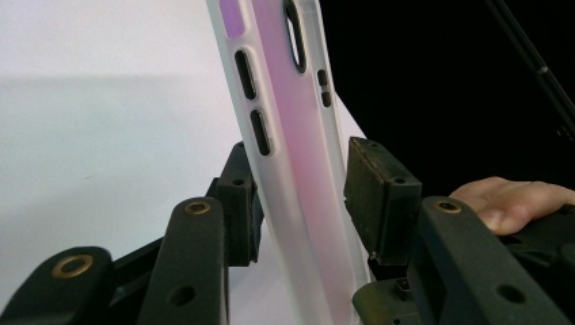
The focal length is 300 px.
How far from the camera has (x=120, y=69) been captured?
208 millimetres

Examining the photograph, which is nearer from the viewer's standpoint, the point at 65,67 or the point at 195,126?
the point at 65,67

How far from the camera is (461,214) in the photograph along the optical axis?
70 mm

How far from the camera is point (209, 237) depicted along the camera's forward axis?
0.063m

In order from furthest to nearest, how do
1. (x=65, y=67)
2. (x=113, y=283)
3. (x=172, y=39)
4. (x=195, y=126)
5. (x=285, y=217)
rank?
(x=172, y=39)
(x=195, y=126)
(x=65, y=67)
(x=285, y=217)
(x=113, y=283)

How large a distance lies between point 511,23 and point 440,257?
3.538 ft

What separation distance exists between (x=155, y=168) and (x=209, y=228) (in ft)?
0.476

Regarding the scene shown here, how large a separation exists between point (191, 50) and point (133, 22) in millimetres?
55

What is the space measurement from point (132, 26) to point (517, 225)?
11.21 inches

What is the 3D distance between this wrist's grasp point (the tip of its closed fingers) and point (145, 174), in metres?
0.123

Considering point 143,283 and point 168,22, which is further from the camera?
point 168,22

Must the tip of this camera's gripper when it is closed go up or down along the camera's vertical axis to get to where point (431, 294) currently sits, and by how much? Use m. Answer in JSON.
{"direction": "down", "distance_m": 0.024}

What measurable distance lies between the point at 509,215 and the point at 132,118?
218 millimetres

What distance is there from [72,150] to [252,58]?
0.137 metres

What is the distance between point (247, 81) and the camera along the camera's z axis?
80 millimetres

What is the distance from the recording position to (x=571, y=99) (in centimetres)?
82.4

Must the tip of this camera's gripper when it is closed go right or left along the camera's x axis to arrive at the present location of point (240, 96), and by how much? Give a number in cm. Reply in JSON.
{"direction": "left", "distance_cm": 2.2}

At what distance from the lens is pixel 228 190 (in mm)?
81

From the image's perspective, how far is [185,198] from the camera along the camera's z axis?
0.200 m

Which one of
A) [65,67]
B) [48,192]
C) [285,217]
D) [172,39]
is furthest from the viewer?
[172,39]

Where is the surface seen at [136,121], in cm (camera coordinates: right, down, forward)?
(-10.2, -2.8, 19.9)

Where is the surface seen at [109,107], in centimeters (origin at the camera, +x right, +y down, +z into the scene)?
(-11.4, -3.5, 18.8)

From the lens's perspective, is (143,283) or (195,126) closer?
(143,283)

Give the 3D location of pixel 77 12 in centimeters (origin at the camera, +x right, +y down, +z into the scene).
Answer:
(-14.6, -10.5, 20.3)

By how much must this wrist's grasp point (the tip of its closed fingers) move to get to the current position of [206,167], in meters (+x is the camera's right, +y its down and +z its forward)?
(-0.072, -0.004, 0.115)

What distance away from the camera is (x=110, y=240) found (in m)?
0.154

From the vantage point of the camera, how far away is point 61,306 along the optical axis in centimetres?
4.9
